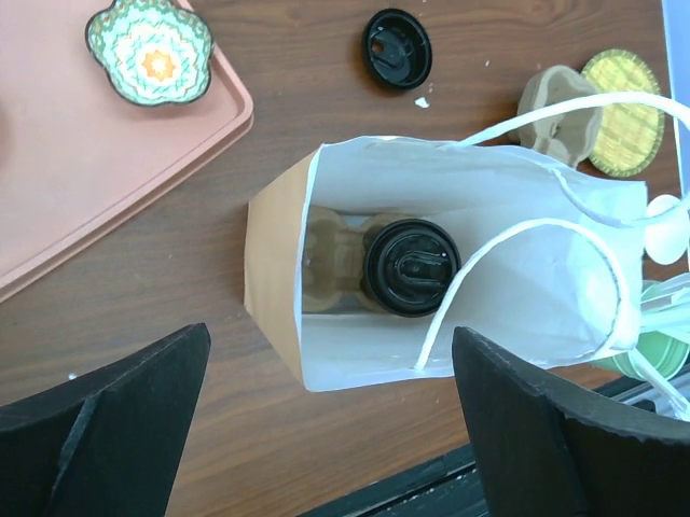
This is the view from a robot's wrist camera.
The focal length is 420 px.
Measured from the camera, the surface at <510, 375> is 0.097 m away.
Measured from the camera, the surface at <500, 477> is 0.101 m away.
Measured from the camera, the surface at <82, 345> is 0.391 m away.
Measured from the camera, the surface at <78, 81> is 0.371 m away.
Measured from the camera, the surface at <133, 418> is 0.096 m away.
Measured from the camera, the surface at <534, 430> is 0.084 m away.
